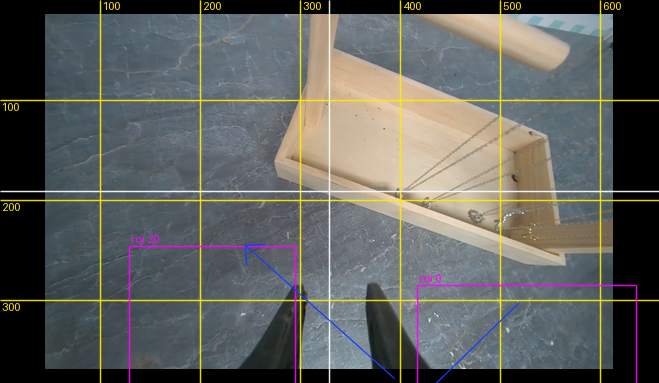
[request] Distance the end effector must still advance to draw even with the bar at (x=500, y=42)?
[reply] 68 mm forward.
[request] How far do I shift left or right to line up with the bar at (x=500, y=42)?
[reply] I'd say 92 mm right.
